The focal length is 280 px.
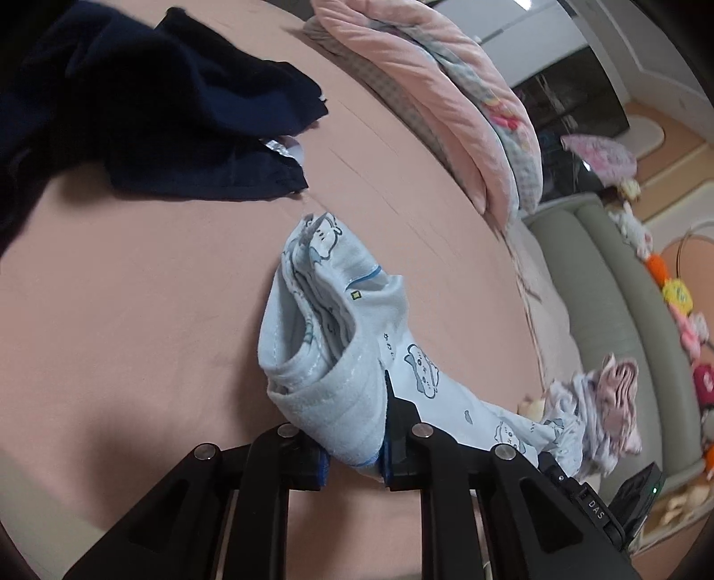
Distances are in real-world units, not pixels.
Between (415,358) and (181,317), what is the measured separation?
13.6 centimetres

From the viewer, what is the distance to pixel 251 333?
0.142 meters

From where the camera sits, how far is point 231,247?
0.154 m

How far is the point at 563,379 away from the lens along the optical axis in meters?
0.588

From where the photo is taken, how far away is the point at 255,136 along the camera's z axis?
171mm

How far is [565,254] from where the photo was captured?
106.6 cm

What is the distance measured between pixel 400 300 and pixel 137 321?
13.8 cm

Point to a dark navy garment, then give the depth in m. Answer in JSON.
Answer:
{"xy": [169, 115], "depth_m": 0.104}

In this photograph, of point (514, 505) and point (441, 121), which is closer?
point (514, 505)

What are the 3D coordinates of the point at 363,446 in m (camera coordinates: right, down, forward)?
(0.003, 0.041, 0.072)

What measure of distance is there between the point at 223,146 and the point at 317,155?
0.133m

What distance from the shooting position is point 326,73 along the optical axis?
451mm

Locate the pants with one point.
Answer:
(330, 356)

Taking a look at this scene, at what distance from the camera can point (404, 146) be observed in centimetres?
51.8

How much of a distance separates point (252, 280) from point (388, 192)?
0.829 feet

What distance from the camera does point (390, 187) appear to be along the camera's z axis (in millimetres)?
355

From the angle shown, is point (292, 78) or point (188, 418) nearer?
point (188, 418)

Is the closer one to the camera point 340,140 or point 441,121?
point 340,140

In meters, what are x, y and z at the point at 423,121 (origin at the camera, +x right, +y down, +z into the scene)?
(0.202, -0.526, 0.638)
